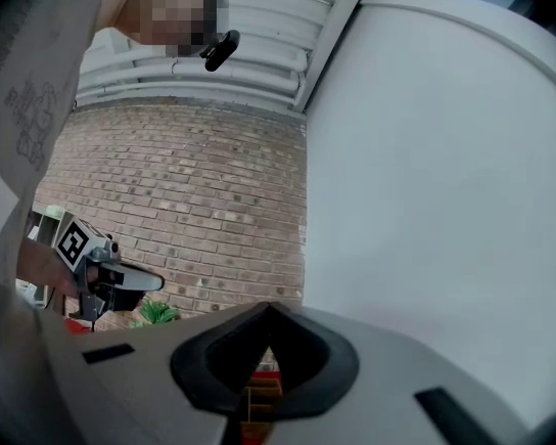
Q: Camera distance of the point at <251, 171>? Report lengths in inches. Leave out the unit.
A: 37.2
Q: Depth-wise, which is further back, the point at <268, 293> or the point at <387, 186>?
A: point at <268, 293>
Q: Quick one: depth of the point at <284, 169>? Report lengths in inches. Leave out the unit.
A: 40.3
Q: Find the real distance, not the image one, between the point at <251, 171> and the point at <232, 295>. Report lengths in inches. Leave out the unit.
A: 28.8
